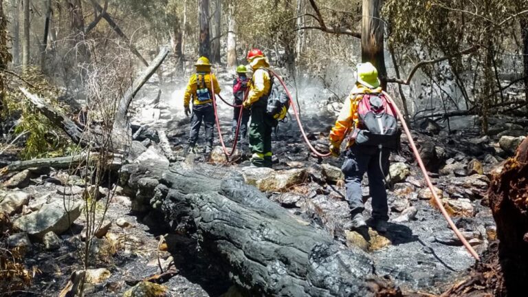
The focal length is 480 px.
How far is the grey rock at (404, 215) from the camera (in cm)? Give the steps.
Endpoints: (393, 222), (413, 206)
Actual span ≈ 29.9 cm
Apparent span = √((413 − 393)² + (222 − 206)²) = 26 px
Depth = focal length × actual span ÷ apparent span = 480 × 29.9 ÷ 26 = 552.0 cm
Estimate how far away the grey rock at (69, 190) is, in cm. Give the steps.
Endpoints: (56, 191), (83, 189)
Actual span ≈ 35.1 cm
Apparent span = √((83 − 56)² + (191 − 189)²) = 27 px
Depth = focal length × actual span ÷ apparent span = 480 × 35.1 ÷ 27 = 624.0 cm
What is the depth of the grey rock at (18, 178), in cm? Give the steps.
Endpoints: (3, 186), (30, 173)
Actual span ≈ 41.7 cm
Apparent span = √((30 − 3)² + (186 − 173)²) = 30 px
Depth = focal length × actual span ÷ apparent span = 480 × 41.7 ÷ 30 = 667.2 cm
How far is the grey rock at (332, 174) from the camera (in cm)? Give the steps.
Endpoints: (321, 173), (342, 173)
Actual span ≈ 29.8 cm
Apparent span = 342 − 321 = 21 px
Depth = focal length × actual span ÷ apparent span = 480 × 29.8 ÷ 21 = 681.1 cm
